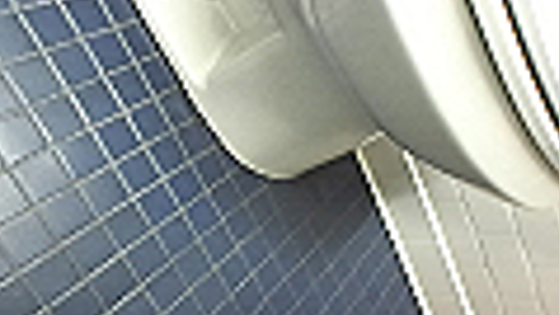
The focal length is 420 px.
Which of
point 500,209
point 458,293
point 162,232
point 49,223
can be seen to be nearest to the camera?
point 49,223

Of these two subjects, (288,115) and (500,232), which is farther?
(500,232)

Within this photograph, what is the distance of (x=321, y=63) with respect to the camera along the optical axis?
1.649 feet

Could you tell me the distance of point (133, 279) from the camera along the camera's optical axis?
21.53 inches

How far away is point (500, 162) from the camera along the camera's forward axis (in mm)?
378

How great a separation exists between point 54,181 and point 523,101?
49.9 centimetres

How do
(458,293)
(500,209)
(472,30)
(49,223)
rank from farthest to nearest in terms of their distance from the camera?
(458,293) > (500,209) > (49,223) > (472,30)

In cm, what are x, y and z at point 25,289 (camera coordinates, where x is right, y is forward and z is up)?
(-28.6, 46.4, -14.8)

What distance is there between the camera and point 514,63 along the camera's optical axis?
1.007 feet

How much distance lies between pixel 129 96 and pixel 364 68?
0.353m

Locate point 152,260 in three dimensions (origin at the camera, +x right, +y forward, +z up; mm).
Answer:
(-174, 569, -142)

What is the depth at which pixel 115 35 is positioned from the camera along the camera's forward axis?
600mm

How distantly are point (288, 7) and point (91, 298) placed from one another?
16.40 inches

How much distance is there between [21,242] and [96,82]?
22.3 cm

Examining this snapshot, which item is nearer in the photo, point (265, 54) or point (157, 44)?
point (265, 54)

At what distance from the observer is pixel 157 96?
623 millimetres

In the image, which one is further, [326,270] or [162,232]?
[326,270]

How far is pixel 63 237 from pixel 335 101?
37.0 cm

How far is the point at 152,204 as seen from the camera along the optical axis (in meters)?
0.586

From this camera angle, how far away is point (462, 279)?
90.2 cm

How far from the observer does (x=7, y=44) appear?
0.509 metres

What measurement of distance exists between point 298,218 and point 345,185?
15.6cm

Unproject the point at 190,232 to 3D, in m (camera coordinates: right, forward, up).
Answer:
(-0.131, 0.615, -0.111)
